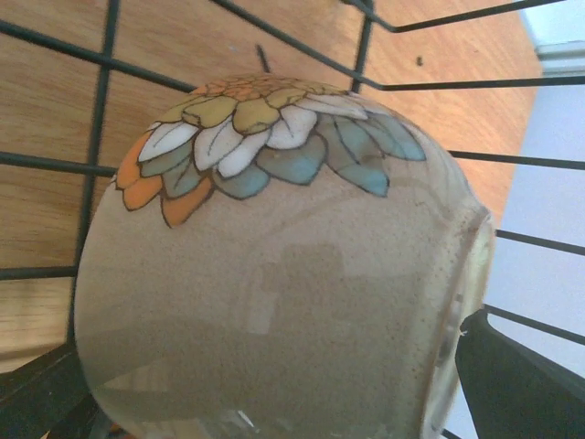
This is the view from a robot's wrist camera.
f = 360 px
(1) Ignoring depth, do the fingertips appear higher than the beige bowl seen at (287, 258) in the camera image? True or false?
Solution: False
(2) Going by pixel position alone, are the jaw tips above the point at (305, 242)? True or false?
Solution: False
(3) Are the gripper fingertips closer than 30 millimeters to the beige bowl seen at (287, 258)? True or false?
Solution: False
